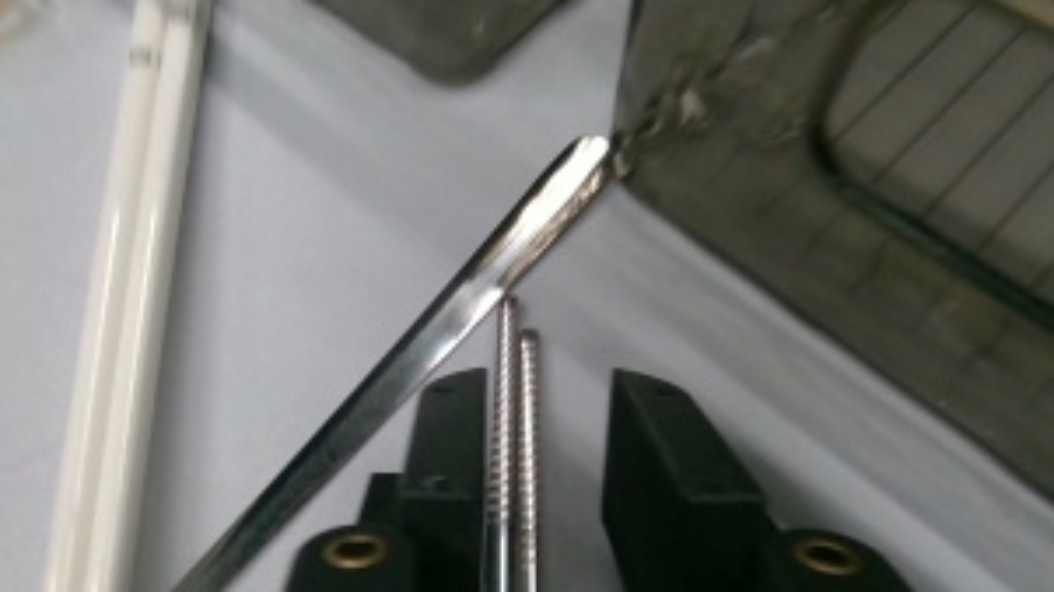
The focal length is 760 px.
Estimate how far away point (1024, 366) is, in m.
0.097
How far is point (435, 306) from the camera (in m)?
0.134
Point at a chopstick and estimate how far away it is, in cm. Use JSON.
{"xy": [99, 495], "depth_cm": 12.3}
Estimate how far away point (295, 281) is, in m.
0.138
